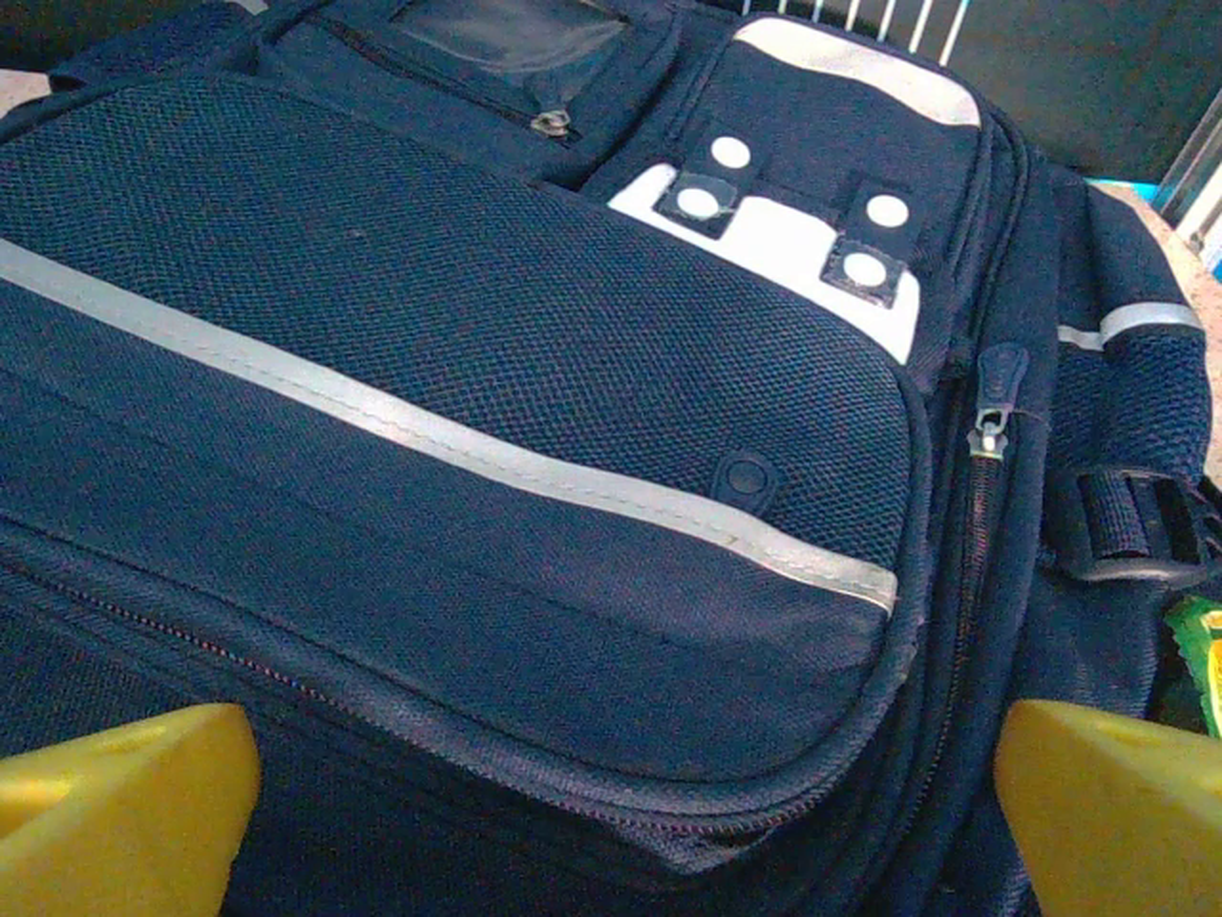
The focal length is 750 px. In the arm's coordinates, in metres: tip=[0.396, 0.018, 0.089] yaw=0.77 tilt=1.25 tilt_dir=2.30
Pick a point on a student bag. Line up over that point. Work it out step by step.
Student bag: at (478, 383)
Going straight down, the gripper lands at: (590, 902)
Gap right in the picture ≈ -0.030 m
Gap up in the picture ≈ 0.084 m
Picture right, in the arm's axes = (cos(yaw), sin(yaw)) = (cos(0.77), sin(0.77)) = (0.718, 0.696)
Picture up, in the arm's axes = (-sin(yaw), cos(yaw)) = (-0.696, 0.718)
Move = gap right * picture right + gap up * picture up = -0.030 * (0.718, 0.696) + 0.084 * (-0.696, 0.718) = (-0.080, 0.039) m
Target = tip + move = (0.396, 0.018) + (-0.080, 0.039) = (0.316, 0.057) m
Length of the move = sqrt((-0.080)^2 + 0.039^2) = 0.089 m
Lined up before moving (within 0.02 m)? 0.089 >= 0.02, so no
